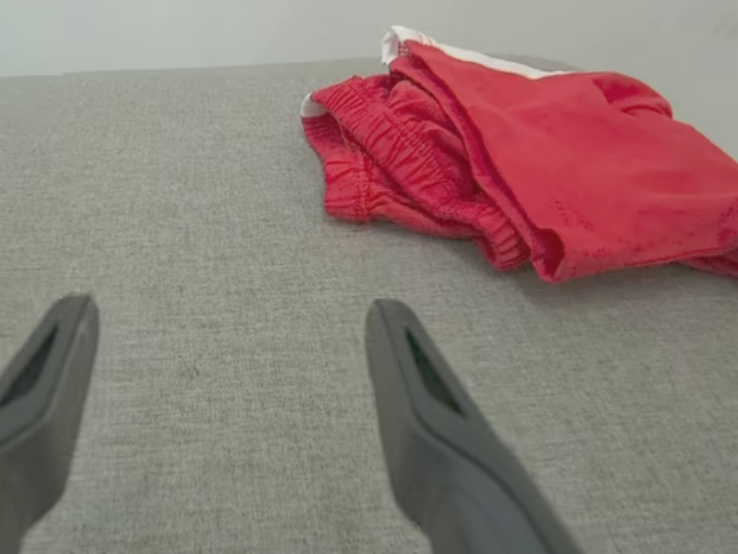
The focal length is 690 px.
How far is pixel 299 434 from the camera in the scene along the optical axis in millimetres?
208

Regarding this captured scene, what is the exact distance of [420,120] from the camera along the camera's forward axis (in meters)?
0.283

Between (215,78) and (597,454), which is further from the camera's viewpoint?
(215,78)

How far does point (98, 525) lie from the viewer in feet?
0.585

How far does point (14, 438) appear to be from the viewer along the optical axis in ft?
0.247

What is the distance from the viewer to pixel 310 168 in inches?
12.63

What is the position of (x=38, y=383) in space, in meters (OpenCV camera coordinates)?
(-0.042, 0.014, 0.084)

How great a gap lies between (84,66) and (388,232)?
53.9cm

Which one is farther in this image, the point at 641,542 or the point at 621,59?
the point at 621,59

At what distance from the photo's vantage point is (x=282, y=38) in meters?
0.715

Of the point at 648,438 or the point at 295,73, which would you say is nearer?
the point at 648,438

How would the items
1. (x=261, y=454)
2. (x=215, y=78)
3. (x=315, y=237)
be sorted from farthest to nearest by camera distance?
1. (x=215, y=78)
2. (x=315, y=237)
3. (x=261, y=454)

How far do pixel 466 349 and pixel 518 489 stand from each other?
0.167m

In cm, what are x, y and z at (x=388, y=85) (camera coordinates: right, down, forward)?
(0.8, -8.8, 31.8)

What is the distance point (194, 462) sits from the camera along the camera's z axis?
0.195m

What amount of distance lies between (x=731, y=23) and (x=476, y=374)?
2.519 ft

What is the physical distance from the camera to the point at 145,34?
67.4cm

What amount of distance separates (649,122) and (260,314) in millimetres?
192

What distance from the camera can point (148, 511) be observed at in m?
0.183

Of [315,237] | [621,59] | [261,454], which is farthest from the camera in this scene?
[621,59]

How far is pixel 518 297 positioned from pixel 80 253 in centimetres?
16.7

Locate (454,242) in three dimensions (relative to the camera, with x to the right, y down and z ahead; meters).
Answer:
(0.033, -0.015, 0.288)

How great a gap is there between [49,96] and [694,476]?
1.161 feet
